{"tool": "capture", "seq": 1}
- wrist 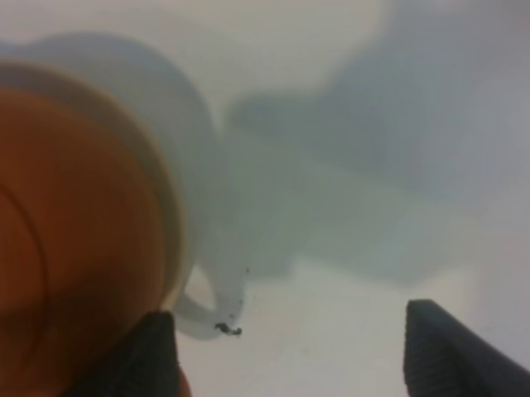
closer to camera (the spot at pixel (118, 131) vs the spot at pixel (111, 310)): spot at pixel (111, 310)
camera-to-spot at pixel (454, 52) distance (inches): 6.7
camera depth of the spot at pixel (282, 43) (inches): 6.5
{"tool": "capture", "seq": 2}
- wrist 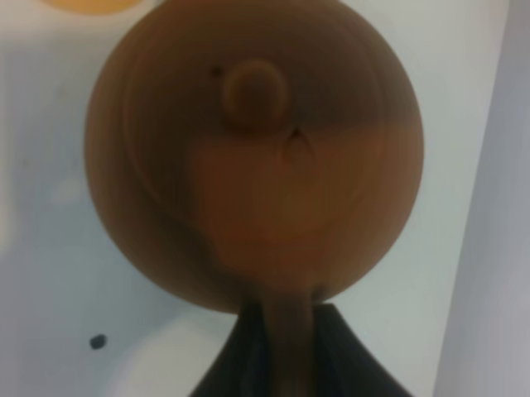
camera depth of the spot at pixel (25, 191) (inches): 7.2
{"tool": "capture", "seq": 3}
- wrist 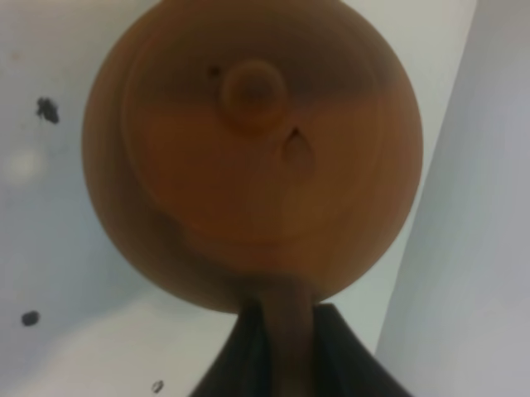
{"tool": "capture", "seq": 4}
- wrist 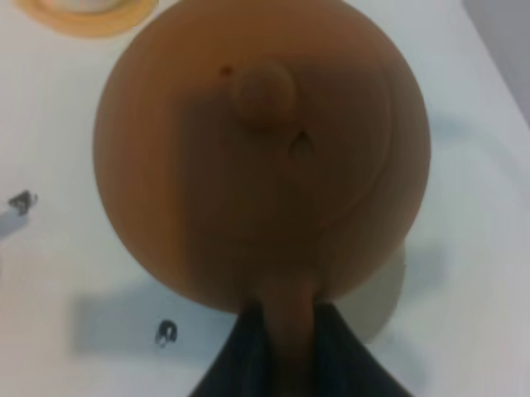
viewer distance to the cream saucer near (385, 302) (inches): 10.6
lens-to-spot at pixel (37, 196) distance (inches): 8.1
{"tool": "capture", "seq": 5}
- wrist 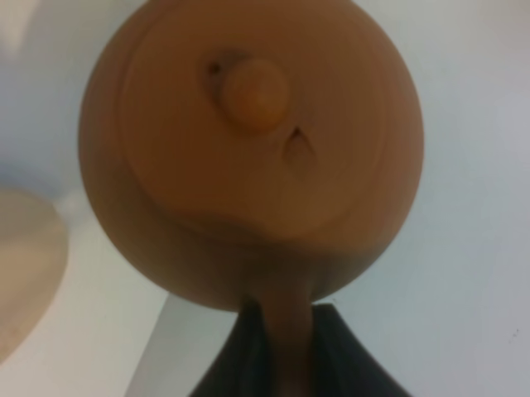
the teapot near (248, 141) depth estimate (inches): 5.4
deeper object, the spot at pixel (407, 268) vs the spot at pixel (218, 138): spot at pixel (407, 268)
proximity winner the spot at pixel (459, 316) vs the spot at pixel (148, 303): spot at pixel (148, 303)
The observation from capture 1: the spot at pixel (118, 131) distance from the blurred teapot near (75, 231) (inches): 2.1
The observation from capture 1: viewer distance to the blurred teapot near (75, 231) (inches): 4.5
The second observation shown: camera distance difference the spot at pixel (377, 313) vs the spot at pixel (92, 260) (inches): 6.8
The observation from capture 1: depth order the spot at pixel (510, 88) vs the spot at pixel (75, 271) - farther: spot at pixel (510, 88)
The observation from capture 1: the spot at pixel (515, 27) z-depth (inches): 6.7
